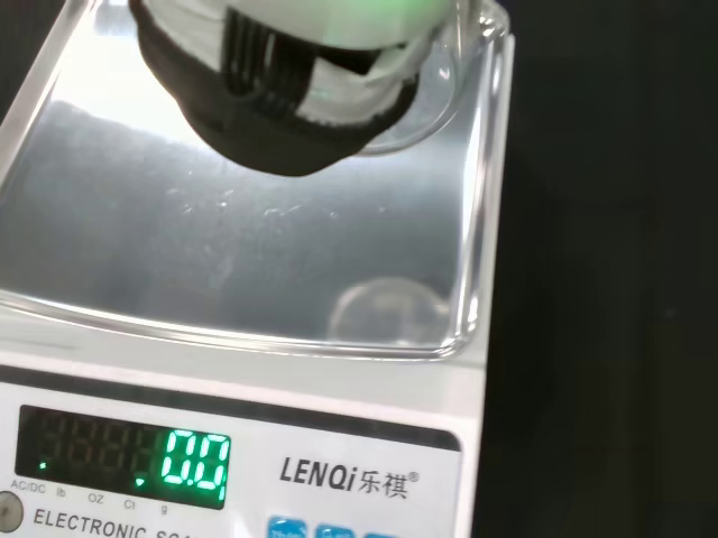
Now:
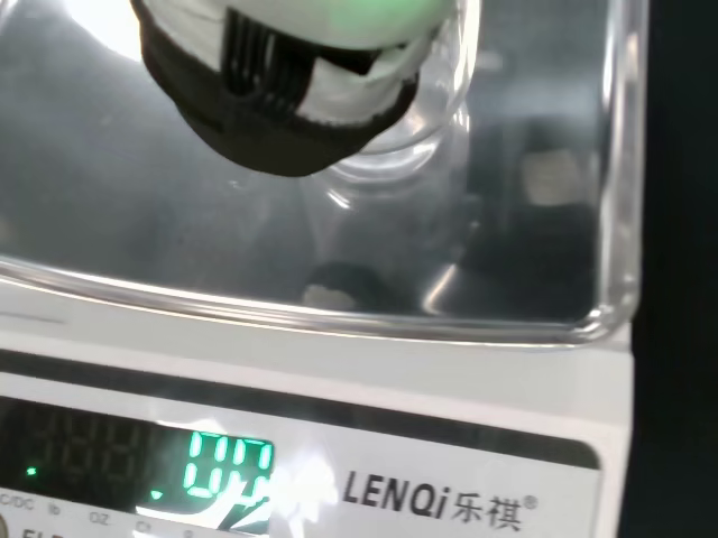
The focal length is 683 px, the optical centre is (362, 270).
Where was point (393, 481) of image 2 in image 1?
[316, 463]
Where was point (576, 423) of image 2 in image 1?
[444, 418]
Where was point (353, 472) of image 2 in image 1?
[288, 458]
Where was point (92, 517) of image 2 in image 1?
[90, 497]
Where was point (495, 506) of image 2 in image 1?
[389, 480]
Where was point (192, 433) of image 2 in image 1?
[169, 433]
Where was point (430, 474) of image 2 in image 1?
[343, 458]
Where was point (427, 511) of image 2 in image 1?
[341, 485]
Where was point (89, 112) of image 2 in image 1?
[100, 196]
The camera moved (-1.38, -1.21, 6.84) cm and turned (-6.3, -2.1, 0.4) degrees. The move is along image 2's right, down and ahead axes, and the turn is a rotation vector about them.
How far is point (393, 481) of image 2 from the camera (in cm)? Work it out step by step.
Same point in image 1: (316, 463)
Lens distortion: small
With the camera's turn undone = (316, 463) rotated by (6.3, 2.1, -0.4) degrees = (343, 384)
Parallax in y = 384 - 481 = -97 px
Pixels from centre = 384 - 270 = 114 px
Depth = (focal length · move down - pixels from centre · move ahead) / parallax = (683 · (-1.21) - 114 · 6.84) / (-97) = (-826.43 - 779.76) / (-97) = -1606.19 / (-97) = 16.6 cm
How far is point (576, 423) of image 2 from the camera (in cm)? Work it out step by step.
Same point in image 1: (444, 418)
Lens distortion: small
With the camera's turn undone = (444, 418) rotated by (6.3, 2.1, -0.4) degrees = (469, 341)
Parallax in x = 469 - 576 = -107 px
Pixels from centre = 469 - 362 = 107 px
Depth = (focal length · move right - pixels from centre · move ahead) / parallax = (683 · (-1.38) - 107 · 6.84) / (-107) = (-942.54 - 731.88) / (-107) = -1674.42 / (-107) = 15.6 cm
